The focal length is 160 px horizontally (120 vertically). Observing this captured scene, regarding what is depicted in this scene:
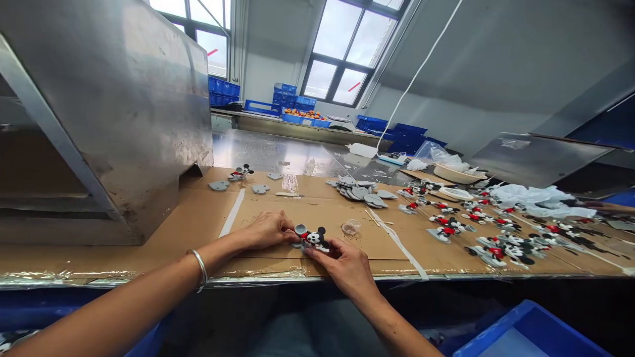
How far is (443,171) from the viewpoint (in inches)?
43.53

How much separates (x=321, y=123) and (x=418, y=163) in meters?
0.751

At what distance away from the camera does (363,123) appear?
10.742 ft

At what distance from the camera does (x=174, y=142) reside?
0.274 meters

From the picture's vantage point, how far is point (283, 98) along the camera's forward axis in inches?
98.95

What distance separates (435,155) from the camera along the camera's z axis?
1.191 meters

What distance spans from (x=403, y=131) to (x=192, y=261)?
424.5cm

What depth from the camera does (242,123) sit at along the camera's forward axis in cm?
120.4

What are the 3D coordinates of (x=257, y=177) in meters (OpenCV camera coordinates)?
(-0.203, -0.005, 0.513)

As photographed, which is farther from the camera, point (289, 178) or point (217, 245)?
point (289, 178)

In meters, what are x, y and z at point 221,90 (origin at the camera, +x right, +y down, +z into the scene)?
(-0.710, -0.870, 1.071)

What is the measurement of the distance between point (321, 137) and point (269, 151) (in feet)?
2.270

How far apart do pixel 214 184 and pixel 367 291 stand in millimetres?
440

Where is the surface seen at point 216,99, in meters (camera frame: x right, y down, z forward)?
(-0.730, -0.771, 1.051)

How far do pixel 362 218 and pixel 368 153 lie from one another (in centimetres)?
80.6

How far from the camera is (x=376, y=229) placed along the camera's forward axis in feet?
1.369

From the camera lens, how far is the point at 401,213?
531 mm

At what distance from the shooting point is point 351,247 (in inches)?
10.38

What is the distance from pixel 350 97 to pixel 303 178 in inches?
134.15
